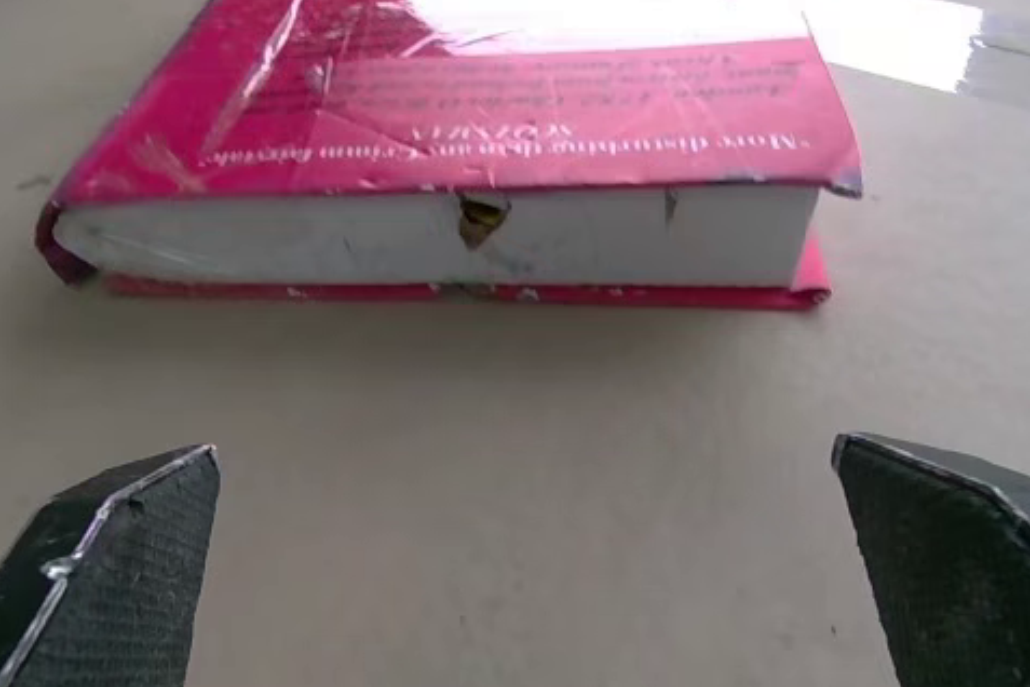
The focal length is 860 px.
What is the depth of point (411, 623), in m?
0.13
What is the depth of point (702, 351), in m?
0.17
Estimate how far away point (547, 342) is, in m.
0.17
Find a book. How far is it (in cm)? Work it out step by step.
Position in the image: (506, 76)
Edge pixels: (157, 70), (832, 82)
Apparent span = √((832 - 157)² + (82 - 70)²) = 675 px
Actual span ≈ 15.0 cm
Distance = focal length × actual span / apparent span = 860 × 15.0 / 675 = 19.1 cm
